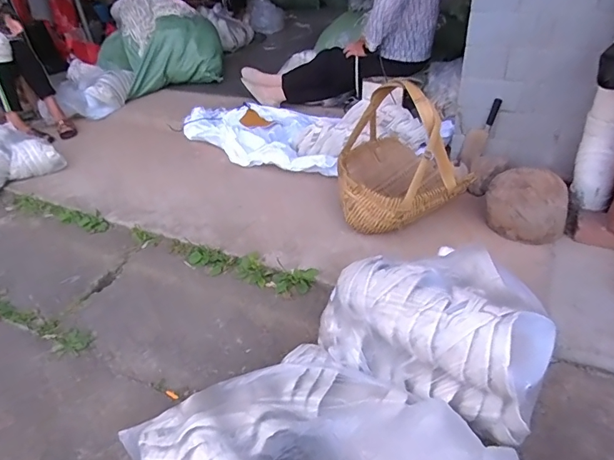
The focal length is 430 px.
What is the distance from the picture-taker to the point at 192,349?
1.158 meters

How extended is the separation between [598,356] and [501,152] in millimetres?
875

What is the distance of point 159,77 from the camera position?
8.740 ft

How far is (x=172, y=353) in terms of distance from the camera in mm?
1154

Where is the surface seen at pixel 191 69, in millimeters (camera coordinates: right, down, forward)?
(-727, -1006, 2699)

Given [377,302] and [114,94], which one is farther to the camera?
[114,94]

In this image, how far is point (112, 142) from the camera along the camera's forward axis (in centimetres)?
225.1

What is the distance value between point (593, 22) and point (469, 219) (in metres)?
0.668

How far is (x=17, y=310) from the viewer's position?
1322 millimetres

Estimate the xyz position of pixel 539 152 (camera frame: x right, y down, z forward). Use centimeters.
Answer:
(86.7, -28.8, 160.5)

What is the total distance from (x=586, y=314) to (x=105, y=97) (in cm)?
250.0

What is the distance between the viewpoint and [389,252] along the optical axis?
1.363 metres

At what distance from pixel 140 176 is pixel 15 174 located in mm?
535

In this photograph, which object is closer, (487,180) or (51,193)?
(487,180)

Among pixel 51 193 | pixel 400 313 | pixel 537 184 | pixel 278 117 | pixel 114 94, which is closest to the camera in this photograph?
pixel 400 313

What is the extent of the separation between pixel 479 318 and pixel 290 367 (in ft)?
1.304

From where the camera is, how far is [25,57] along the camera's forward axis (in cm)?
215.2

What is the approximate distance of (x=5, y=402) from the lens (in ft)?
3.418

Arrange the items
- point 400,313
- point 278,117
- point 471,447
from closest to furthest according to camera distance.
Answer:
point 471,447 < point 400,313 < point 278,117

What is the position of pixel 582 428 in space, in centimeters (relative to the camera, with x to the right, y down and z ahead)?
(57.8, 41.7, 90.4)

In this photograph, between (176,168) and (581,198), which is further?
(176,168)

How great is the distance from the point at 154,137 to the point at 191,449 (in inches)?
73.33

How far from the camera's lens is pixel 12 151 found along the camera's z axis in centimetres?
184.4
